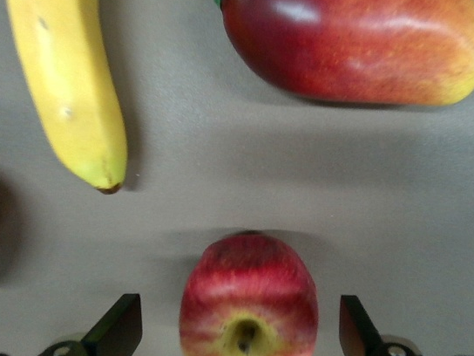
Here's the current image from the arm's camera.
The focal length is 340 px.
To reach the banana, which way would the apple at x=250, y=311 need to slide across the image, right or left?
left

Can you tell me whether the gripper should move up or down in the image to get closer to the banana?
up

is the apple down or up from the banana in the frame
down

